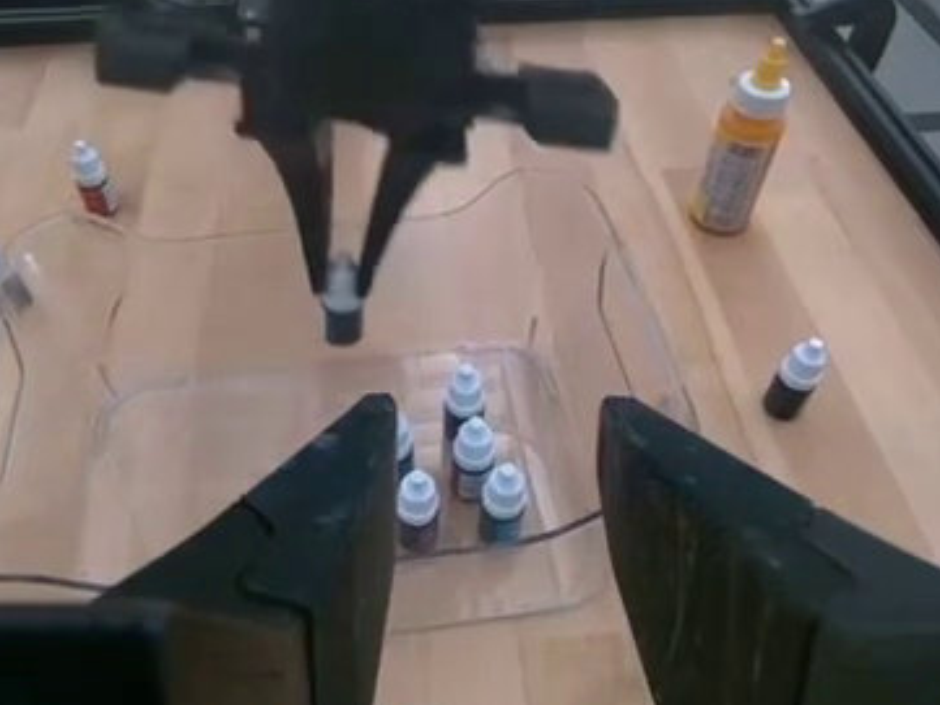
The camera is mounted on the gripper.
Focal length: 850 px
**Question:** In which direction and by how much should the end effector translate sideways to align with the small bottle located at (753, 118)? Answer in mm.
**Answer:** 170 millimeters to the right to line up with the small bottle located at (753, 118).

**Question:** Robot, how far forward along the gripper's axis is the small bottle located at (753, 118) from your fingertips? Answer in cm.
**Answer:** That'd be 36.7 centimeters.

